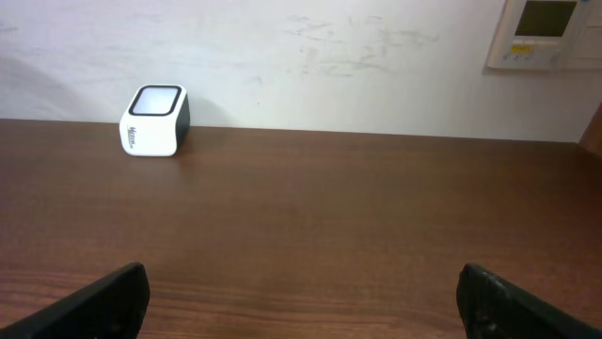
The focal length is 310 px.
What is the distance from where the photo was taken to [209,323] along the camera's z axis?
258mm

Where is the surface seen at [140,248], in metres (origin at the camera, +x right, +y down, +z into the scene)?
(-0.171, 0.087, 0.330)

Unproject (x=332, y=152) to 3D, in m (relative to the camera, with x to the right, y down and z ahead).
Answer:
(0.061, -0.029, 0.548)

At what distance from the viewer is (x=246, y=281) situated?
29.7 cm

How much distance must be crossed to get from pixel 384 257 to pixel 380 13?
41.0 cm

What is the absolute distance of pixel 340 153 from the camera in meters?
0.55

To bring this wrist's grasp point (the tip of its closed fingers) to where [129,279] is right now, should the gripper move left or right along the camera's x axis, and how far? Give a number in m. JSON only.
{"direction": "left", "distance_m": 0.048}

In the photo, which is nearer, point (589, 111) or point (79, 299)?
point (79, 299)

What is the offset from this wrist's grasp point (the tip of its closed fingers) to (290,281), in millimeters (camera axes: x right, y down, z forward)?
(-8, 76, 204)

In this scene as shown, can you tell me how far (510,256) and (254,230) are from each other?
29.2cm

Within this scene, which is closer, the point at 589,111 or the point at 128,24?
the point at 128,24

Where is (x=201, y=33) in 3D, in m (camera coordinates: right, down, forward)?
(-0.172, -0.241, 0.542)

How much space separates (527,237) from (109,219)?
1.666ft

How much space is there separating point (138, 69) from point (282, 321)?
536mm

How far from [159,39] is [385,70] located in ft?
1.37

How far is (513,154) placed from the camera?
569 millimetres

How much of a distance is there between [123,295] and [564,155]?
0.74 meters

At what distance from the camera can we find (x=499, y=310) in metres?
0.07

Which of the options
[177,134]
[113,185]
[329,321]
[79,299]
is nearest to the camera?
[79,299]

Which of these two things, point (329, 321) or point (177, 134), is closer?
point (329, 321)

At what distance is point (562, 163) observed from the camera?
0.55m

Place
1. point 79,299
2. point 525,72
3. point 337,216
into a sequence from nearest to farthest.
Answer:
point 79,299 < point 337,216 < point 525,72

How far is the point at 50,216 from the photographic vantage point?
14.55 inches

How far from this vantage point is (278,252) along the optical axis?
33.1cm

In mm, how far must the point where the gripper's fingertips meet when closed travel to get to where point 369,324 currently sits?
204

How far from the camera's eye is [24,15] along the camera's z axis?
1.764 ft

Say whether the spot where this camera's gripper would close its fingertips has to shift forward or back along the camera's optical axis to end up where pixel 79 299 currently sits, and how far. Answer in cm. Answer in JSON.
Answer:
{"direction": "back", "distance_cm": 2.5}
